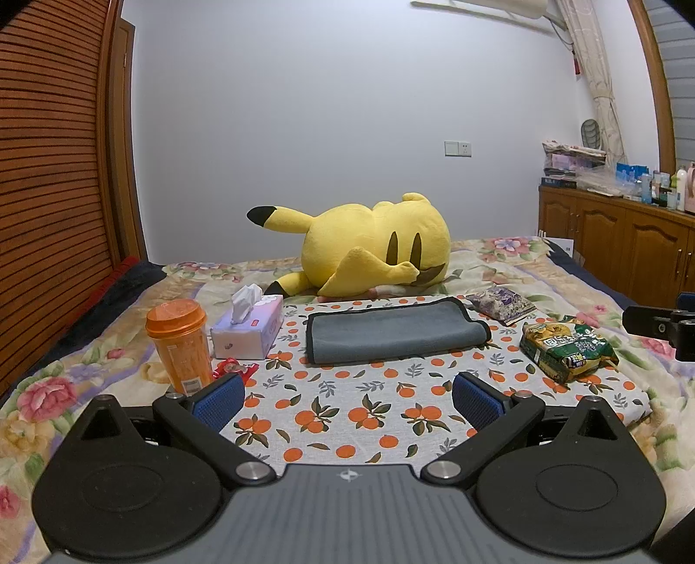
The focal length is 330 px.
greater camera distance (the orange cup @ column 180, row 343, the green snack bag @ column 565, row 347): the green snack bag
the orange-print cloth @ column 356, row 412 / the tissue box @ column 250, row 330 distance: 22 cm
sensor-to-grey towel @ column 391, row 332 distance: 56 cm
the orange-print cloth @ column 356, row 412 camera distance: 39 cm
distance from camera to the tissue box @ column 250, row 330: 50 cm
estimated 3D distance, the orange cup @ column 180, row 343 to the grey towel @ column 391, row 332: 35 cm
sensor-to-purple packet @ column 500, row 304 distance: 61 cm
